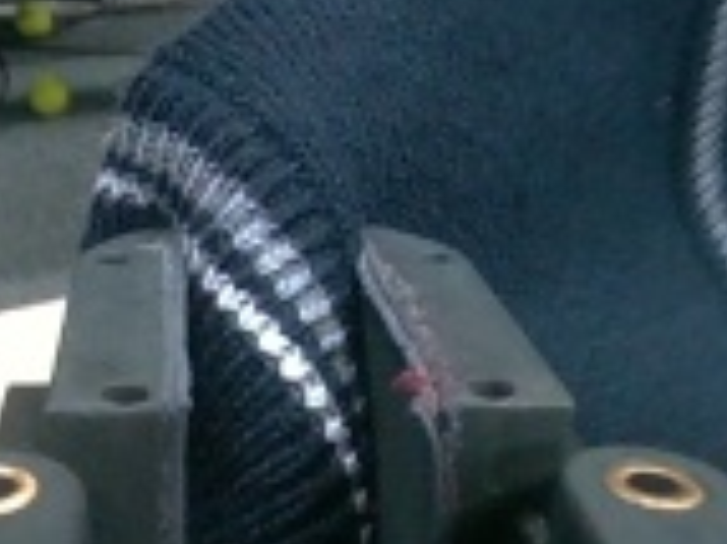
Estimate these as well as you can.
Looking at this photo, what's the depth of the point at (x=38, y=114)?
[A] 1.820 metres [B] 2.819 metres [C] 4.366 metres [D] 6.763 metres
A
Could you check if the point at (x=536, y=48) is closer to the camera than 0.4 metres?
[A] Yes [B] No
A
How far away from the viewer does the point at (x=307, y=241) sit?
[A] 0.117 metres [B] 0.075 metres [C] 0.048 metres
A
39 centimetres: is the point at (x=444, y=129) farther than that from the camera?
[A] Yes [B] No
B
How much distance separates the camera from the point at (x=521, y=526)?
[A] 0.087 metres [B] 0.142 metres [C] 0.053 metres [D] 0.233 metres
A
